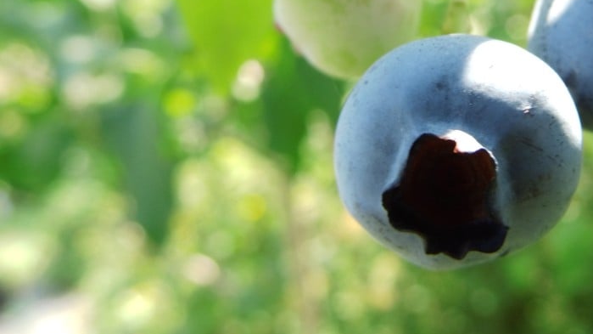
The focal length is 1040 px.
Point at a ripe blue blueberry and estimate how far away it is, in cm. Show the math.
Location: (458, 150)
Edge pixels: (336, 170), (579, 128)
Size in pixels = √((579 − 336)² + (170 − 128)²) = 247 px
Physical size ≈ 1.6 cm
Distance from the camera = focal length × physical size ÷ size in pixels = 1040 × 1.6 ÷ 247 = 6.7 cm
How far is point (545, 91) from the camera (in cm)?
7.1
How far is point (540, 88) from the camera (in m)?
0.071
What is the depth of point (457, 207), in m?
0.069
